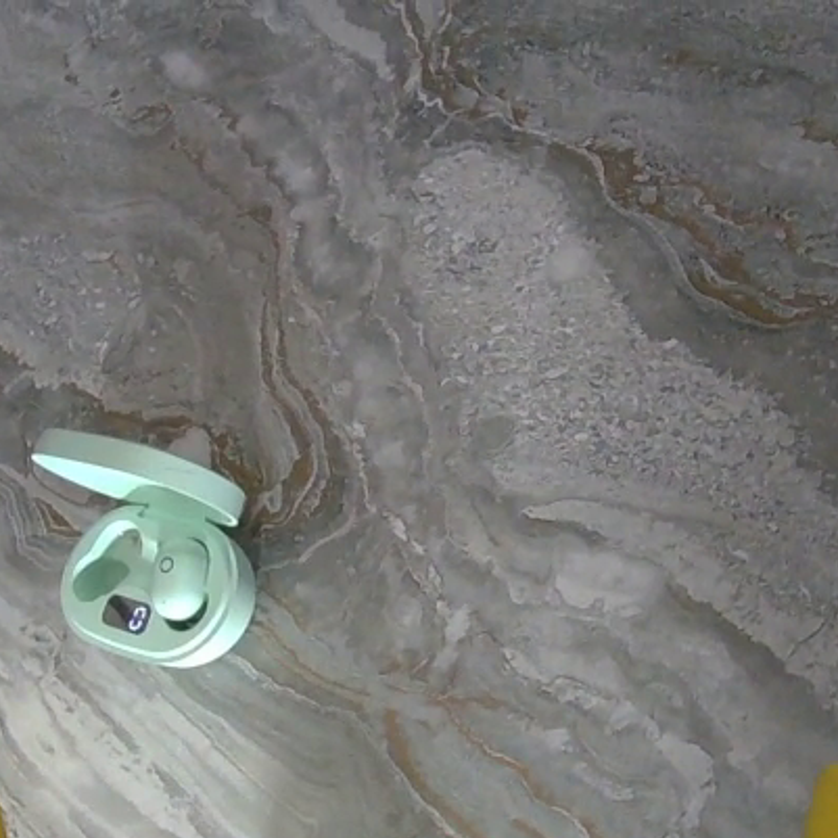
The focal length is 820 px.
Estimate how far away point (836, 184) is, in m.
0.207
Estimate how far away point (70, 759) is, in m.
0.231
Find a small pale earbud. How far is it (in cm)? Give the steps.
Pixel: (178, 586)
Edge pixels: (179, 540), (179, 621)
Size in the image = 621 - 540 = 81 px
Physical size ≈ 2.1 cm
Distance = focal length · physical size / size in the image = 820 · 2.1 / 81 = 21.3 cm
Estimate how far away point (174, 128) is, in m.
0.317
